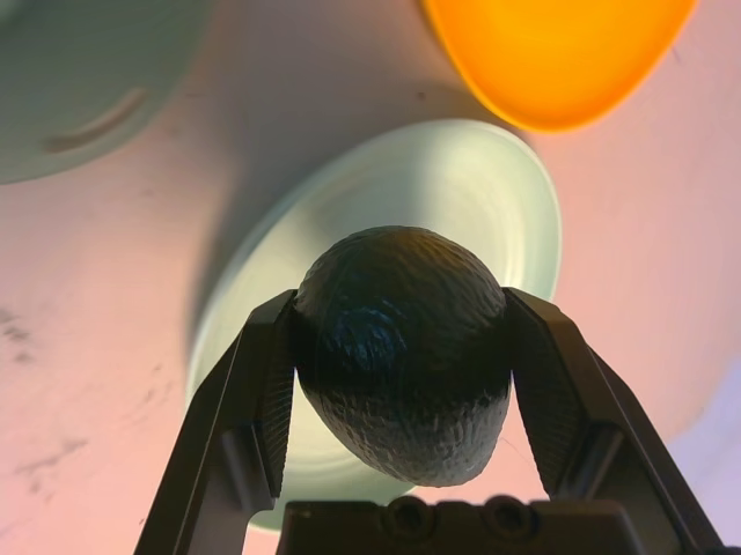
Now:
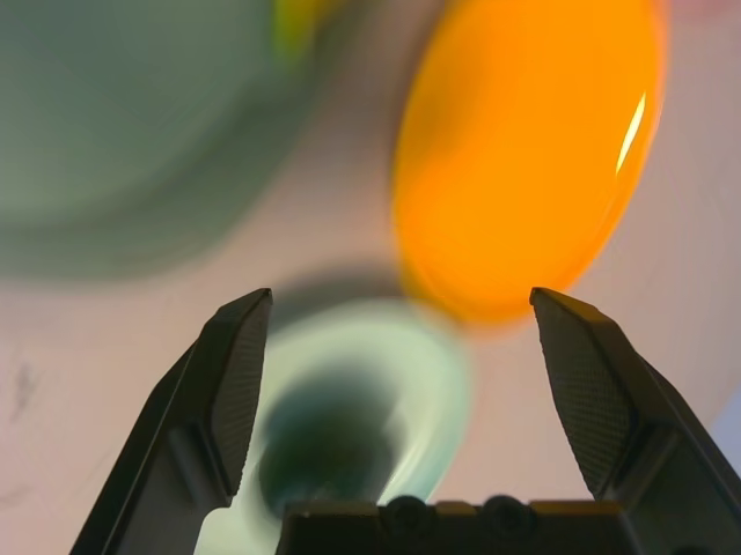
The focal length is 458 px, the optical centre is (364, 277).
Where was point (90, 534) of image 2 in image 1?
on the gripper
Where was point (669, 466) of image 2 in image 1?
on the gripper
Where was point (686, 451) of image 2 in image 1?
on the gripper
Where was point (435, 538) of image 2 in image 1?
on the gripper
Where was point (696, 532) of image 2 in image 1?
on the gripper
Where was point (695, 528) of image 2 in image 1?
on the gripper
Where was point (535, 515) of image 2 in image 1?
on the gripper
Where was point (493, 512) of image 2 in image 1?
on the gripper
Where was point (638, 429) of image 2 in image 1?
on the gripper
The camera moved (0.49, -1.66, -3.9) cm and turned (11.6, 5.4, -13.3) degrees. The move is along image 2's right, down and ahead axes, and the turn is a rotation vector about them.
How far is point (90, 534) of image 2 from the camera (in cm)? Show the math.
In image 1: it moves with the camera, so can't triangulate
Depth ≈ 6.2 cm
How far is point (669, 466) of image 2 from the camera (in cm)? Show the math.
In image 1: it moves with the camera, so can't triangulate
Depth ≈ 7.6 cm
